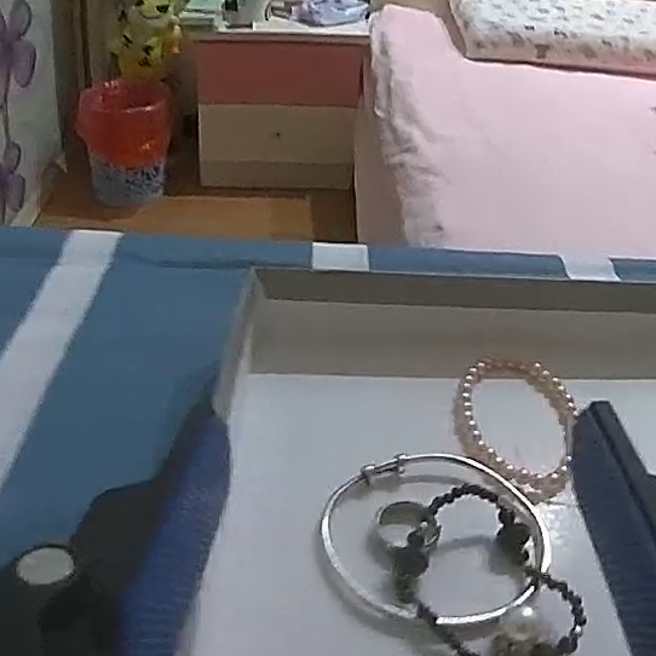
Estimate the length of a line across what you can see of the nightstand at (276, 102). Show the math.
Actual size ≈ 45.7 cm
Edges: (276, 18), (276, 188)
Apparent size = 188 − 18 = 170 px
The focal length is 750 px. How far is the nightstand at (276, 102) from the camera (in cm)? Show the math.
Depth = focal length × actual size ÷ apparent size = 750 × 45.7 ÷ 170 = 201.6 cm
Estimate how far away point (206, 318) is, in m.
0.315
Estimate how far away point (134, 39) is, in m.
1.894
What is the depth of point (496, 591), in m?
0.207
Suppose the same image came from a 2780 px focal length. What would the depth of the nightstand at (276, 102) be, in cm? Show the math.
Depth = focal length × actual size ÷ apparent size = 2780 × 45.7 ÷ 170 = 747.3 cm
